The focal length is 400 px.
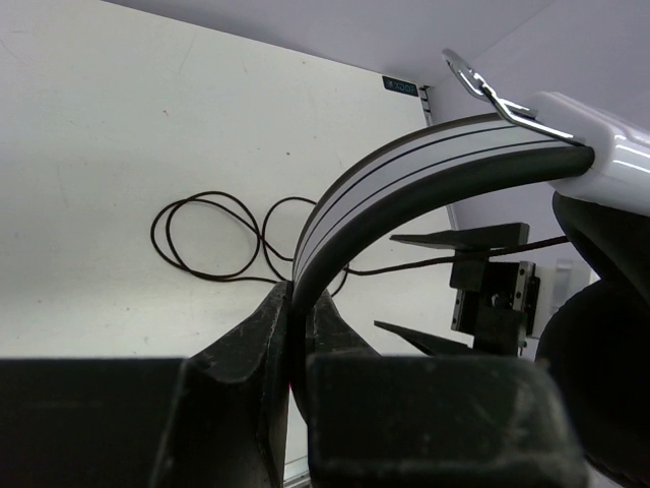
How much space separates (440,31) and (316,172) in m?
0.380

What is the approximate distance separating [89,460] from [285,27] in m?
0.782

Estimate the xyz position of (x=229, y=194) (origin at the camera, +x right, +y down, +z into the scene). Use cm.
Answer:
(-13.6, -8.2, 61.6)

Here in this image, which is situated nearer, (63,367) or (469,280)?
(63,367)

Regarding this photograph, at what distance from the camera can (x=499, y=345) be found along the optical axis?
0.339 m

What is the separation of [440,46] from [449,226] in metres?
0.376

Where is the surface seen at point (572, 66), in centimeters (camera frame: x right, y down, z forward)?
(46.9, -33.3, 72.5)

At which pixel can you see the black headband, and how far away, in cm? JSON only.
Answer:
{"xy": [406, 168], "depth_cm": 10.0}

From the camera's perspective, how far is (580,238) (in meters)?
0.127

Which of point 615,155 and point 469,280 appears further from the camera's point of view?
point 469,280

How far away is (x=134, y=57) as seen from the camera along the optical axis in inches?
23.02

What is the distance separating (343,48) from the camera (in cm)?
77.7

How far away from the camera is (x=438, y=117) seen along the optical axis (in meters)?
0.972

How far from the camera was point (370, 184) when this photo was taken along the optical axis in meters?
0.105

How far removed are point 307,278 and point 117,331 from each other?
0.470m

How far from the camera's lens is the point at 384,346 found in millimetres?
709

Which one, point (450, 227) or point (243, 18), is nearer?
point (243, 18)

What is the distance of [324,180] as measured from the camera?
2.364 ft
